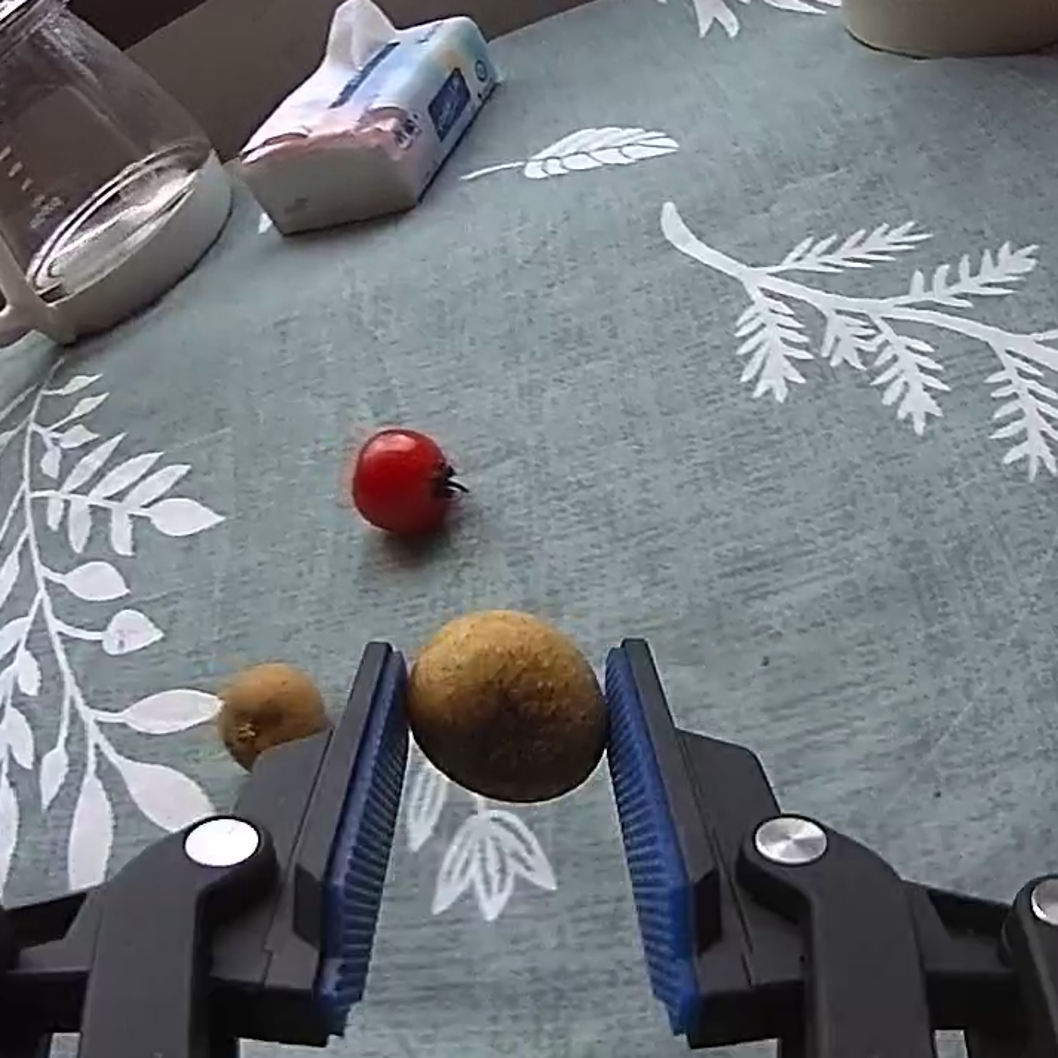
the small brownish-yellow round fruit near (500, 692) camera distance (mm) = 112
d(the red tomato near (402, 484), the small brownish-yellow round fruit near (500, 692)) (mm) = 144
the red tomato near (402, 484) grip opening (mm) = 30
